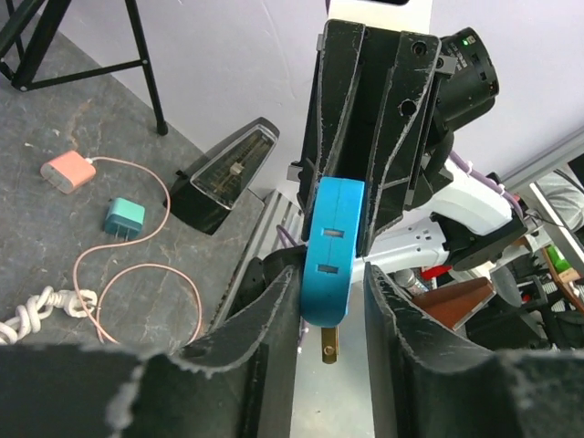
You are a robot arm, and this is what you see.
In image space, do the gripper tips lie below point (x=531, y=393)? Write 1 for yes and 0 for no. 0
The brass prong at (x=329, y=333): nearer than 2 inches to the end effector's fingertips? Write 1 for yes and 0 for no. 1
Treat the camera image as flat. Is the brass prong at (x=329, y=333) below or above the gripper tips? below
